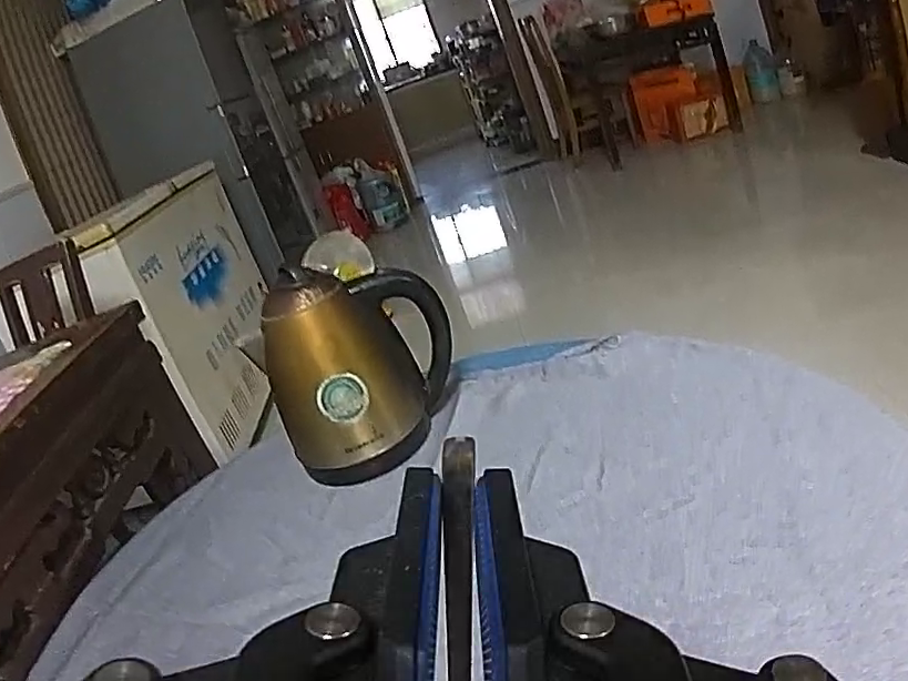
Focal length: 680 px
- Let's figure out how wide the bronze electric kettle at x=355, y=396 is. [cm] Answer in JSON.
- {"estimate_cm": 20.5}
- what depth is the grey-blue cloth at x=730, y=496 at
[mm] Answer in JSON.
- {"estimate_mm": 501}
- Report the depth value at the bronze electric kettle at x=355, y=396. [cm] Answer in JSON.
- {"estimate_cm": 68.7}
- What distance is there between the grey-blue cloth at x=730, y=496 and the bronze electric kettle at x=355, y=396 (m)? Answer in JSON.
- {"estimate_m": 0.377}
